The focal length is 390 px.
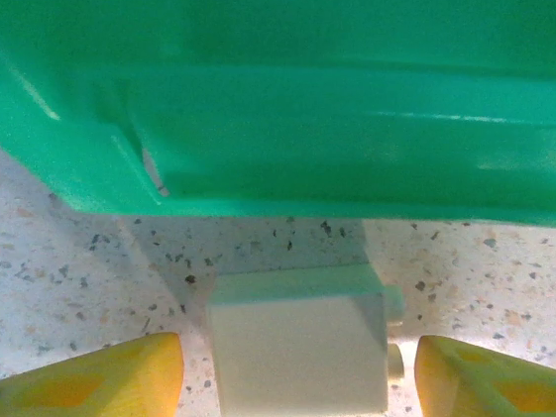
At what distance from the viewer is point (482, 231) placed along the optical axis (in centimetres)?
9.1

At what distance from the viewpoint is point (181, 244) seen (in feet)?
0.31

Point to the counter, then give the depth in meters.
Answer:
[55, 255], 0.095 meters

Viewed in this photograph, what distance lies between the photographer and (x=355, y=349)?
80mm

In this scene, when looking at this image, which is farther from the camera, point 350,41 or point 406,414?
point 406,414

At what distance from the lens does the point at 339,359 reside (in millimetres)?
80

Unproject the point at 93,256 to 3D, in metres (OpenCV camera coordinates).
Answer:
(-0.045, 0.012, 0.095)

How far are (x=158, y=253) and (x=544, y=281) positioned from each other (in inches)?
3.81

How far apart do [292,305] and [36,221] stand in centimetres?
6.5

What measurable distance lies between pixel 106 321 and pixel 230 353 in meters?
0.04

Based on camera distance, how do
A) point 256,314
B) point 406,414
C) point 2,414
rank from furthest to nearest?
point 406,414 > point 256,314 > point 2,414

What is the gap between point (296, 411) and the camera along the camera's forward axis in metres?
0.08

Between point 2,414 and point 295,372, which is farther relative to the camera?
point 295,372

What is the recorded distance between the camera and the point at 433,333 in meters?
0.10

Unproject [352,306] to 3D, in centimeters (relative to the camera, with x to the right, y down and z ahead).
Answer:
(1.5, 2.0, 7.8)

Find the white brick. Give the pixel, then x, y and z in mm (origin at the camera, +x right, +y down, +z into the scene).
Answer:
(297,350), at (4, 30, 80)

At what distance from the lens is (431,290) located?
0.313ft

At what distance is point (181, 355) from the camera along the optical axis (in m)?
0.09

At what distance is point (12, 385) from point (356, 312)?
0.207 ft
